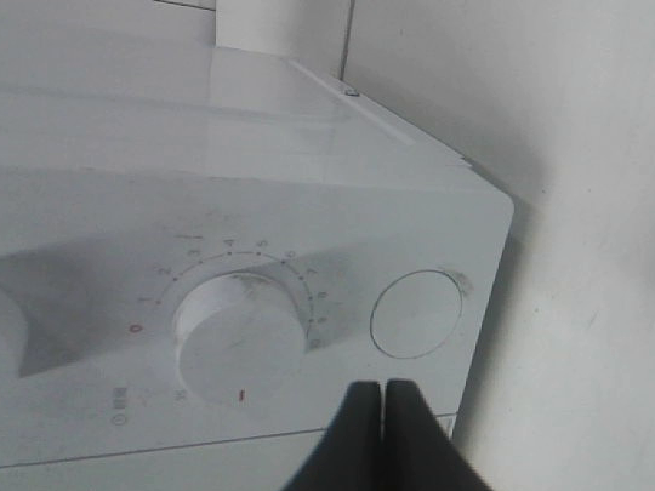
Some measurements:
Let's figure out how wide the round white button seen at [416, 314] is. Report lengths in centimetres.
3.5 centimeters.
